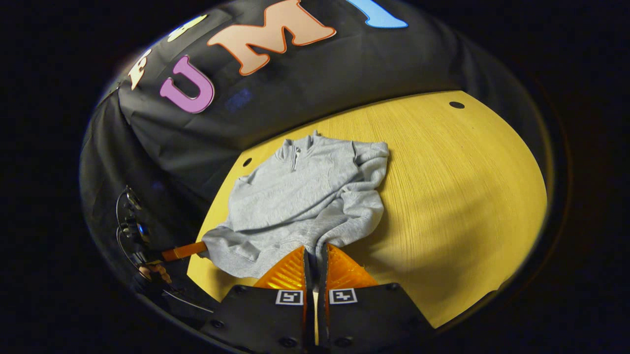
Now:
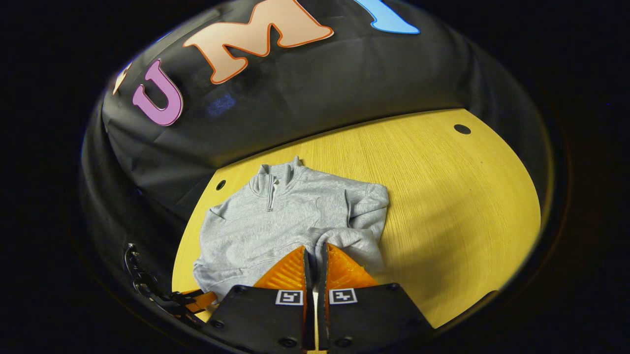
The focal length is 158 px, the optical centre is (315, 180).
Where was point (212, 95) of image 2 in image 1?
[240, 84]
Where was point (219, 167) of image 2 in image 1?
[245, 149]
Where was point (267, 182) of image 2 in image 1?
[291, 151]
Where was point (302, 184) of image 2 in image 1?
[320, 147]
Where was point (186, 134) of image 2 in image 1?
[216, 119]
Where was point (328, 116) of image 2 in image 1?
[340, 98]
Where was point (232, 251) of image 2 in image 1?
[258, 206]
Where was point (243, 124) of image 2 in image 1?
[267, 108]
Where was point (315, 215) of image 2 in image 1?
[330, 166]
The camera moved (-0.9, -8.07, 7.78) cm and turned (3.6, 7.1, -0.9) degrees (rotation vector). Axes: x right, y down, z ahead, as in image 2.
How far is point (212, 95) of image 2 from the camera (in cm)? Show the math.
Same point in image 1: (240, 84)
Lens distortion: too large to triangulate
Depth ~ 33.7 cm
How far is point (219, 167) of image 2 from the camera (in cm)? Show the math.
Same point in image 1: (245, 149)
Lens distortion: too large to triangulate
Depth ~ 63.4 cm
